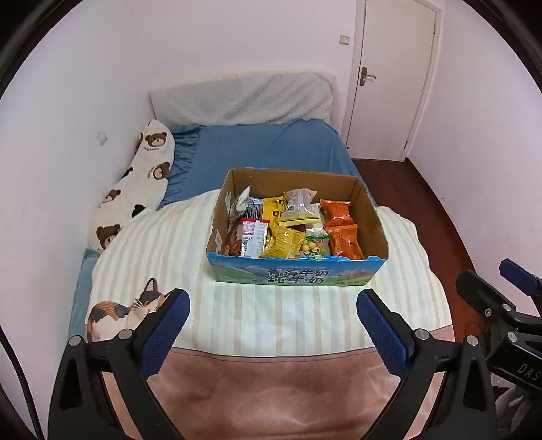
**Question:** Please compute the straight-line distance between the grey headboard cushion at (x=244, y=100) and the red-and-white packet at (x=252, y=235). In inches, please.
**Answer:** roughly 53.3 inches

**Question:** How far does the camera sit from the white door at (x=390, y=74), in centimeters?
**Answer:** roughly 115.8 centimeters

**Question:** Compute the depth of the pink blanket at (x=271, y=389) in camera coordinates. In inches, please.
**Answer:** roughly 11.5 inches

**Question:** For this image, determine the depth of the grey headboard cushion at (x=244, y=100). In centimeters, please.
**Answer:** roughly 133.9 centimeters

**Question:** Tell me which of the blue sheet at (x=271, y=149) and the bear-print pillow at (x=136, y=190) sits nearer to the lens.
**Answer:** the bear-print pillow

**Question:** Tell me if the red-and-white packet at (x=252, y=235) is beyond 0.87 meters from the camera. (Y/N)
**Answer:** N

